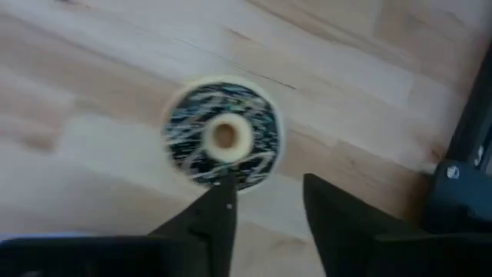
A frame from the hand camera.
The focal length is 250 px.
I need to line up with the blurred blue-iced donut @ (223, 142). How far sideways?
left: 2.6 cm
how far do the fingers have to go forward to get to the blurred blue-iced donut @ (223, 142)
~5.6 cm
